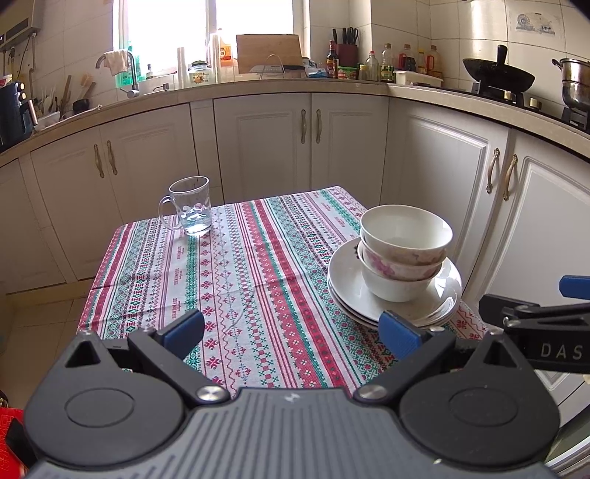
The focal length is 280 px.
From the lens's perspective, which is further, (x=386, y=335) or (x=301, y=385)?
(x=301, y=385)

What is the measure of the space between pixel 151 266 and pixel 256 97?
77.6cm

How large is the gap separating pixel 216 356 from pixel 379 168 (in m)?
1.178

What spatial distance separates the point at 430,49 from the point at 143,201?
1.696m

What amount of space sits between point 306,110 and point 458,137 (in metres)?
0.587

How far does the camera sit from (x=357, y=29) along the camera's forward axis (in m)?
1.140

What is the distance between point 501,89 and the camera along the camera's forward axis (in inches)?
25.01

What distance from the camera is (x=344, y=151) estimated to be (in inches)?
44.85

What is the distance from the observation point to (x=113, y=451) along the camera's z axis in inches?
1.28

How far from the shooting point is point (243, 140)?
100.0cm

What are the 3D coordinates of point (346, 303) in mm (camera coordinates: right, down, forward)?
(60, 61, 299)

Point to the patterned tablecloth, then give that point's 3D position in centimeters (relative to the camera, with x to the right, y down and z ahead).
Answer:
(239,279), at (-7.9, 4.8, 40.8)

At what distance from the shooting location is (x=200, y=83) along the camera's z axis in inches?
44.56

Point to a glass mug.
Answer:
(192,206)

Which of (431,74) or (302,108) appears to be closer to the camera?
(302,108)

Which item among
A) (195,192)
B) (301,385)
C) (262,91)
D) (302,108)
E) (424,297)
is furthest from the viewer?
(302,108)

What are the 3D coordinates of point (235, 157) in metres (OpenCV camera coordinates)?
(-0.225, -0.356, 1.028)

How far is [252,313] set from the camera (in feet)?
1.148

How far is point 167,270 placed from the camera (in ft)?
1.407
